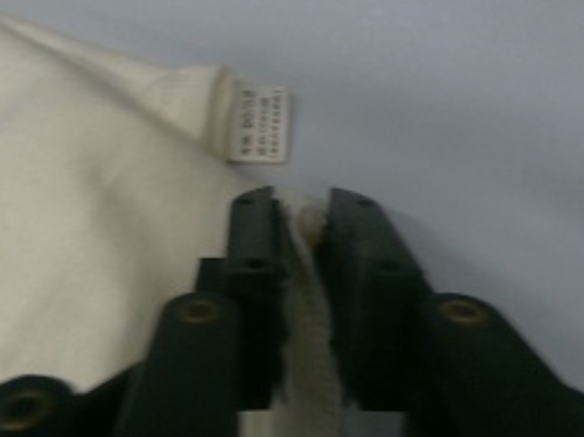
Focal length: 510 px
distance camera to pixel <571, 261>: 11 cm.
estimated depth of pixel <315, 280>: 9 cm.
the small white label depth from viewpoint: 12 cm.
